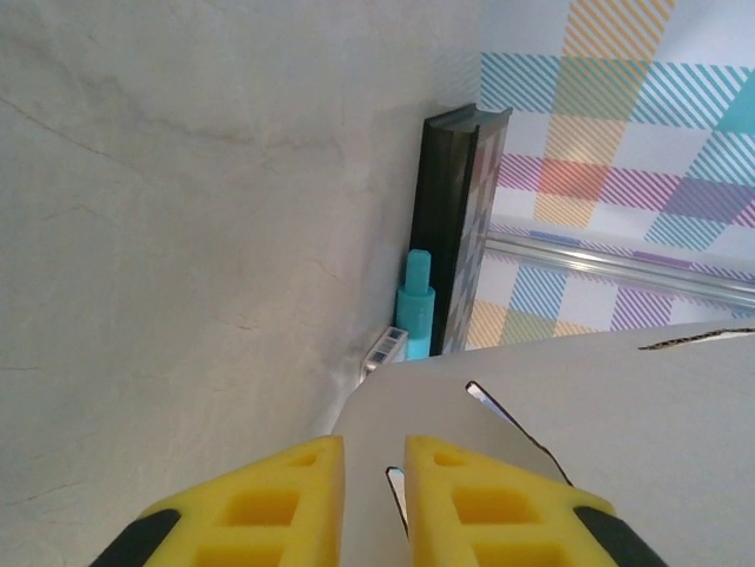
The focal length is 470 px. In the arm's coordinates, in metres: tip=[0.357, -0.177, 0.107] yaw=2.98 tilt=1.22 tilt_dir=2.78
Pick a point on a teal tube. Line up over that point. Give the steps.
Teal tube: at (415, 300)
Where the gripper would land: (56, 355)
Error right in the image ≈ 0.249 m
Error up in the image ≈ -0.160 m, after correcting for the viewing angle (in raw pixels, the point is above the landing spot)
Image right, in the arm's axes = (cos(yaw), sin(yaw)) = (cos(2.98), sin(2.98)) = (-0.987, 0.161)
Image up, in the arm's axes = (-sin(yaw), cos(yaw)) = (-0.161, -0.987)
Move = error right * image right + error up * image up = 0.249 * (-0.987, 0.161) + (-0.160) * (-0.161, -0.987) = (-0.220, 0.198) m
New position = tip + move = (0.357, -0.177) + (-0.220, 0.198) = (0.137, 0.021) m
Distance to move = sqrt((-0.220)^2 + 0.198^2) = 0.296 m
Lined up already (within 0.02 m)? 0.296 >= 0.02, so no
